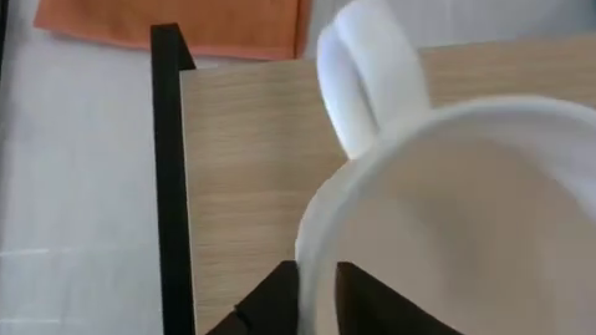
distance left right from fingers to the handle seen at [372, 84]? 1.5 cm right
distance left right from fingers to the white mug seen at [497, 202]? 6.2 cm right
How far is the handle seen at [372, 84] from the tool's pointing line, up or down, in the wrist camera image? 5.0 cm up
how far in front of the tool tip is the white mug seen at [497, 202], along the approach approximately 3.0 cm
